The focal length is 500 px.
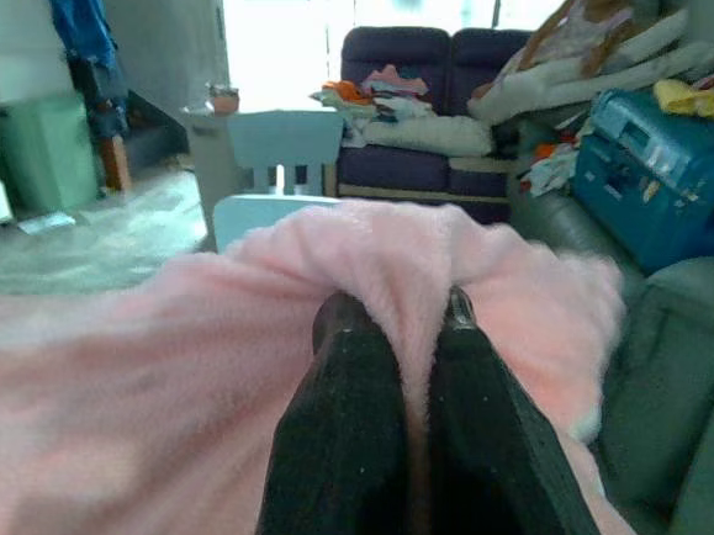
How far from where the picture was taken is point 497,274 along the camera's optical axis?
0.12 meters

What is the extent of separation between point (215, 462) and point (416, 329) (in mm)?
49

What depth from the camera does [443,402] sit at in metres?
0.06

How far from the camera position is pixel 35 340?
0.12 metres

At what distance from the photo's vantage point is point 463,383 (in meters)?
0.07

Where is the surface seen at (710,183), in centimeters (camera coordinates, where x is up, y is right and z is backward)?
(14.8, 62.0, -88.8)

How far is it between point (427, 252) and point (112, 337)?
7.7cm

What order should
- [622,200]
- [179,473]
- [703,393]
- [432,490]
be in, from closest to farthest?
[432,490]
[179,473]
[703,393]
[622,200]

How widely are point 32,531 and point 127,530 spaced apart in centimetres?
1.9

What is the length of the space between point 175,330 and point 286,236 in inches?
1.32

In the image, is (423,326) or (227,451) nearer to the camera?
(423,326)

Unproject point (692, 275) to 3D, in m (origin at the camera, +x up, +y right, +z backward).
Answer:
(-0.014, 0.572, -0.863)

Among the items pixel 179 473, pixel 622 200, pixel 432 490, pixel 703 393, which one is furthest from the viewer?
pixel 622 200

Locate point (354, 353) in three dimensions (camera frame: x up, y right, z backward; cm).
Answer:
(-1.1, 0.0, -6.7)

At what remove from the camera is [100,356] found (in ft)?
0.38

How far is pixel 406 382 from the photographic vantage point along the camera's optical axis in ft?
0.23

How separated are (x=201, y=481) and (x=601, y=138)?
1.44m

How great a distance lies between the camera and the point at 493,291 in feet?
0.38

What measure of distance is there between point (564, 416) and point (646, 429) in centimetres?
101.6

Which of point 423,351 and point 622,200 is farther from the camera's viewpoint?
point 622,200

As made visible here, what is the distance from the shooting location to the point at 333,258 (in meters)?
0.10

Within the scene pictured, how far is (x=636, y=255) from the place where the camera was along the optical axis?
1068mm

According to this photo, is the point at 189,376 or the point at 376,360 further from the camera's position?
the point at 189,376
